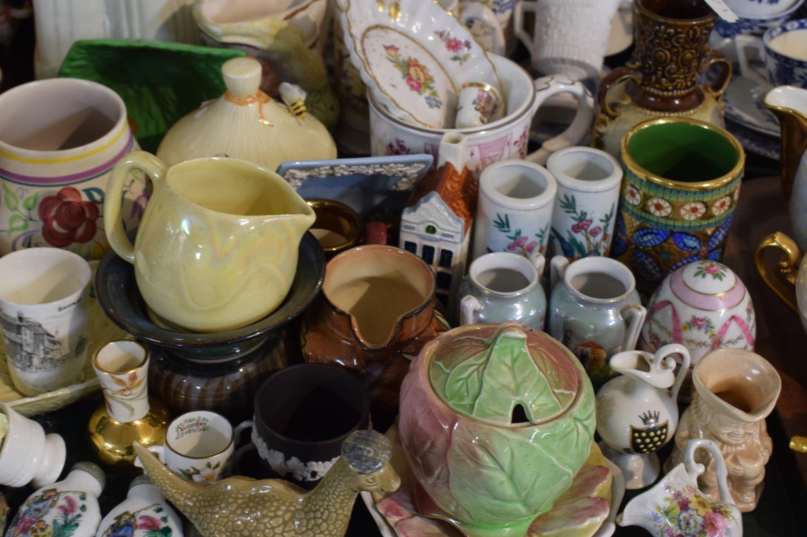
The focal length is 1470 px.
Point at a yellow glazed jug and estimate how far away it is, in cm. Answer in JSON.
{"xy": [210, 240], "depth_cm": 94.1}
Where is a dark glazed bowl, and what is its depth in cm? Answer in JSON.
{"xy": [205, 343], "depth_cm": 95.6}
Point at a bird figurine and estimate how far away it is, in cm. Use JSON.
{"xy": [275, 523], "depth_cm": 91.5}
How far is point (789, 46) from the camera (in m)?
1.259
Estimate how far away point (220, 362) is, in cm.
102.4
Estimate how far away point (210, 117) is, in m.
1.135
